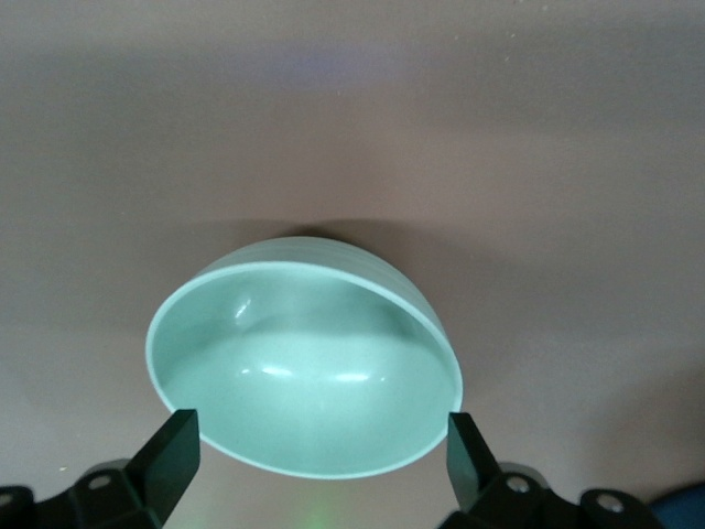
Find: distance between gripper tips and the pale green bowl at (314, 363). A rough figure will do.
Measured from the fingertips, the pale green bowl is 70 mm away.
